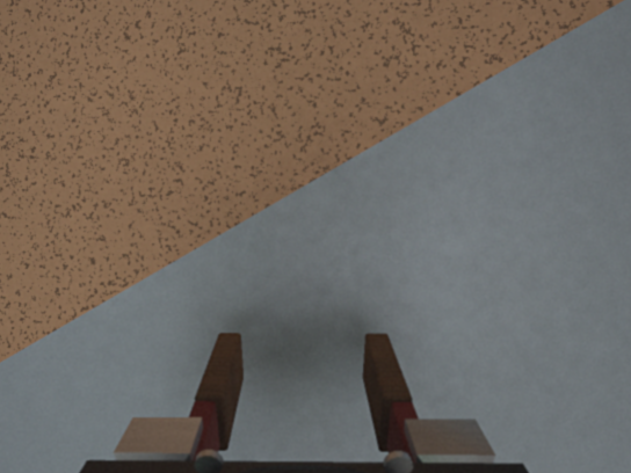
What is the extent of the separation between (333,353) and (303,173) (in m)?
0.07

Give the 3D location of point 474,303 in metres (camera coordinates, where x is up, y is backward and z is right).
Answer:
(-0.024, -0.137, 0.056)

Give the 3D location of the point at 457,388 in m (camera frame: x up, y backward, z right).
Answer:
(-0.054, -0.137, 0.050)

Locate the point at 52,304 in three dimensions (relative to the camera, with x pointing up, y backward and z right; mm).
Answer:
(-29, -155, -111)

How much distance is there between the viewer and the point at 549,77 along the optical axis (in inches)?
5.36

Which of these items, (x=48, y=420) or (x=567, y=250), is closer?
(x=567, y=250)

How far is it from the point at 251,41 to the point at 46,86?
0.09 m

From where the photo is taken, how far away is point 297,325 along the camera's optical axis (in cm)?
14.4

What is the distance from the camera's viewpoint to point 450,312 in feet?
0.45

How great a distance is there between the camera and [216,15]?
150mm

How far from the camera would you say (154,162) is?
152mm

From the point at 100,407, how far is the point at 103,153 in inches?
4.13

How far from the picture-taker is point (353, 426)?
0.14m

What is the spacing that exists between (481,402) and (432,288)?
0.04 m

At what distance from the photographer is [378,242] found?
141 millimetres

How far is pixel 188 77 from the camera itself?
0.15m

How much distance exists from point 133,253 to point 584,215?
0.545ft

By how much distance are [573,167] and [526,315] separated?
5.3 centimetres

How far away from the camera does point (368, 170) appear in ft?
0.47
